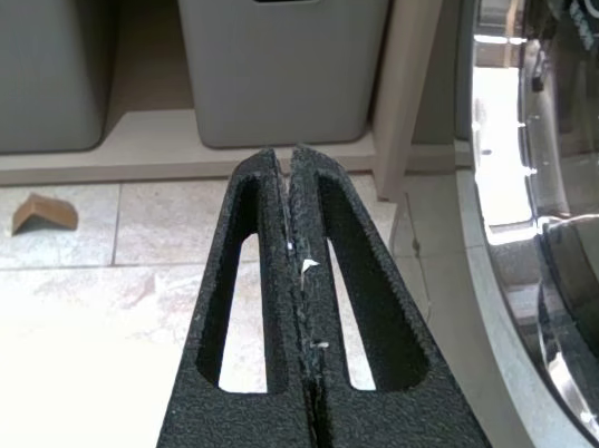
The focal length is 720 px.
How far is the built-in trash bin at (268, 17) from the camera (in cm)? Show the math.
Actual size ≈ 23.8 cm
Edge pixels: (182, 21), (386, 12)
Apparent size = √((386 − 182)² + (21 − 12)²) = 204 px
Depth = focal length × actual size / apparent size = 720 × 23.8 / 204 = 84.0 cm
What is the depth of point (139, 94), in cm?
109.3
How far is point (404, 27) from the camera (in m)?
0.821
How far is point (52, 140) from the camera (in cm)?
99.9
